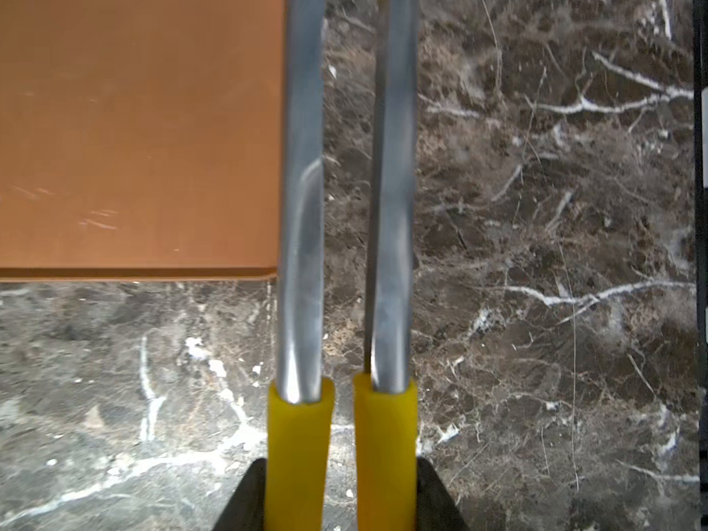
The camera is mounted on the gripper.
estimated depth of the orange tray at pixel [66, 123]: 0.23 metres
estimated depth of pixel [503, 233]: 0.30 metres
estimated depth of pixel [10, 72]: 0.22 metres
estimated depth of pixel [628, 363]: 0.32 metres
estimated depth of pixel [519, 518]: 0.29 metres
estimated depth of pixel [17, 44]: 0.23 metres
